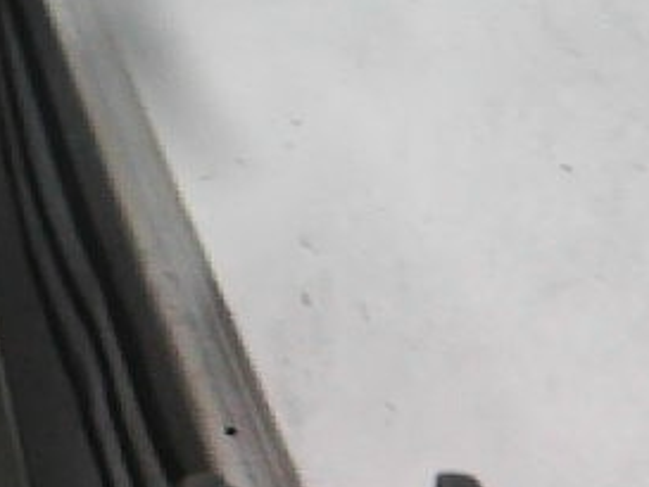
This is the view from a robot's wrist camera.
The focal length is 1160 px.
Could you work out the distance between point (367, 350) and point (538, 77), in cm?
8.5 centimetres
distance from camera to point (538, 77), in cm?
30.6 centimetres
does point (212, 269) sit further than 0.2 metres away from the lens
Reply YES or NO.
YES
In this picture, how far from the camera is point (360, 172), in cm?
32.2 centimetres
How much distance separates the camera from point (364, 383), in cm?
29.1 centimetres
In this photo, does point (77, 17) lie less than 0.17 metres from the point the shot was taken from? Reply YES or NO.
NO
